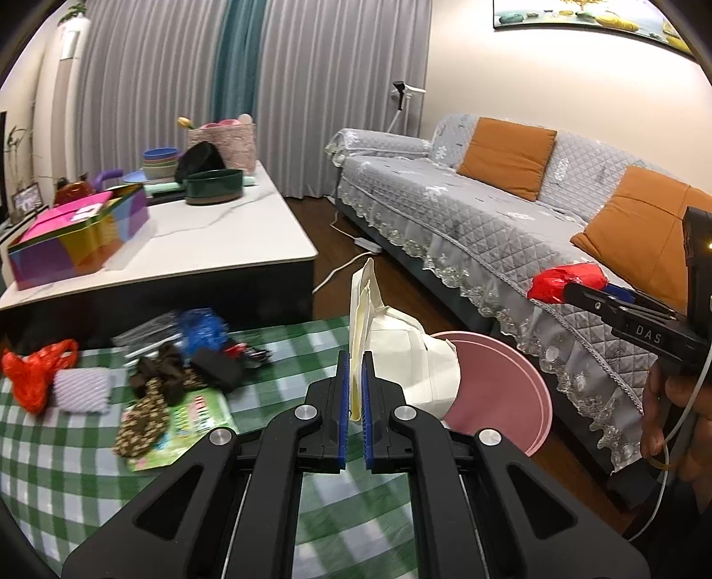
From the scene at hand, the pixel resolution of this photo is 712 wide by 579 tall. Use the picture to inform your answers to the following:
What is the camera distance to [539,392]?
13.35 inches

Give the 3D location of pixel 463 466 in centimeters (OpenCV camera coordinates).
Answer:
(3.1, 5.2, 6.4)

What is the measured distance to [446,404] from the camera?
0.613 feet

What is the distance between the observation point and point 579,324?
44.2cm

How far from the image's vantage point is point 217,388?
0.831 ft

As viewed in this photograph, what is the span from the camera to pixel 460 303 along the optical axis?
2.684 feet

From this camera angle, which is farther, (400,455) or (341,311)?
(341,311)

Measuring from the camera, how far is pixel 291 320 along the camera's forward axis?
1.207 feet

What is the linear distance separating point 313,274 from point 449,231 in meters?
0.60

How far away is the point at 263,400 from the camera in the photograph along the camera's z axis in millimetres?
259

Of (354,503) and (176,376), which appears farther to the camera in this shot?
(176,376)

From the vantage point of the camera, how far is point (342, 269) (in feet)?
3.84

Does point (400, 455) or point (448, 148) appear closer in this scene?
point (400, 455)

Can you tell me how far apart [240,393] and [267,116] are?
2049 mm

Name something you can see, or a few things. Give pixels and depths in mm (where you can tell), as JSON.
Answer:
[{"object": "bin", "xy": [503, 392], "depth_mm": 418}, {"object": "green leaflet", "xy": [187, 423], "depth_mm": 207}, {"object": "green checked table", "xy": [67, 468]}, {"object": "grey sofa", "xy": [490, 232], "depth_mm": 666}, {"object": "lilac pack", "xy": [82, 392]}, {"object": "white coffee table", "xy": [192, 241], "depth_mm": 338}]

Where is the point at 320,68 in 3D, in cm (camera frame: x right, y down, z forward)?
(-27.7, -169.0, 156.5)

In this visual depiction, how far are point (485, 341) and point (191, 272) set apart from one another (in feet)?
1.49

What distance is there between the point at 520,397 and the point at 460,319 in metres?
0.47
